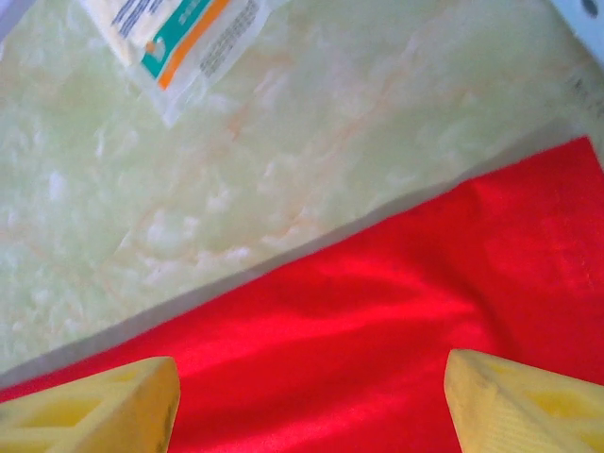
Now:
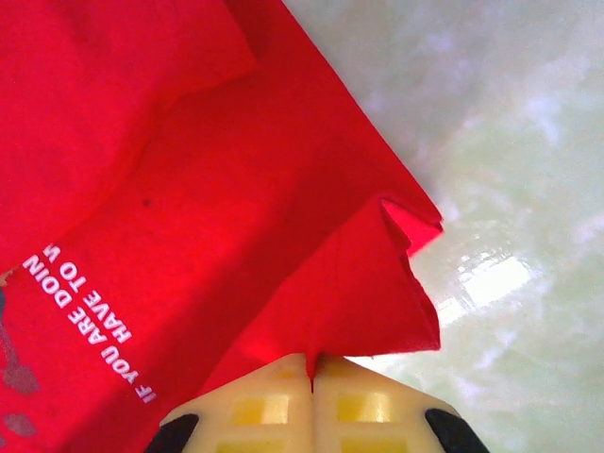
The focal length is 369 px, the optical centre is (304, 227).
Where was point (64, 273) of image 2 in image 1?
out of view
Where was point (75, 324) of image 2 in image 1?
out of view
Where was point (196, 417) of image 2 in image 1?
on the gripper
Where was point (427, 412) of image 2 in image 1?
on the gripper
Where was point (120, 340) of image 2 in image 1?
out of view
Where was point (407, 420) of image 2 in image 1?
on the gripper
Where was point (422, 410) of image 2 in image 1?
on the gripper
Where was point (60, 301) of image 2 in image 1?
out of view
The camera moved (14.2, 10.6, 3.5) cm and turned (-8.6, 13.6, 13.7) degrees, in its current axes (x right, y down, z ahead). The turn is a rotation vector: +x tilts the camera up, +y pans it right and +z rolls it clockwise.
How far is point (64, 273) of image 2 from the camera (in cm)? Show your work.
Match in image 1: out of view, so can't triangulate
Estimated depth: about 16.6 cm
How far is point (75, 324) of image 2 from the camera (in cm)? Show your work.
Match in image 1: out of view, so can't triangulate
Estimated depth: about 17.3 cm
